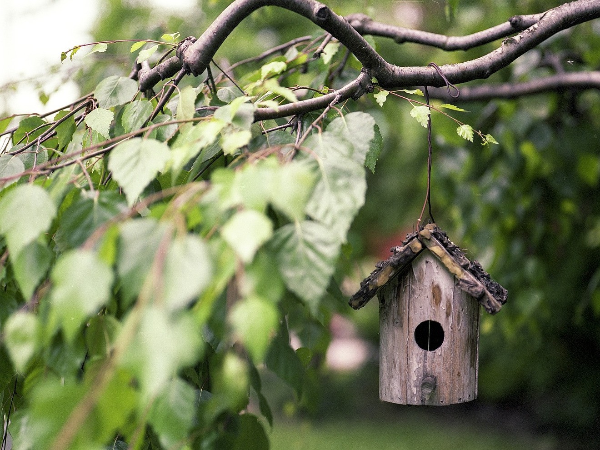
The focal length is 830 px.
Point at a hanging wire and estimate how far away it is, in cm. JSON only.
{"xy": [429, 140], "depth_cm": 72.5}
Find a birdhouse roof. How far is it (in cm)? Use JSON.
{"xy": [446, 256], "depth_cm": 77.7}
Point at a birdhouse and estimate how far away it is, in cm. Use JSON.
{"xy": [429, 319], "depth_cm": 79.2}
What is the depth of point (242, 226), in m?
0.52
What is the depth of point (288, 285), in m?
0.55
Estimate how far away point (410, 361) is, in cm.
79.7
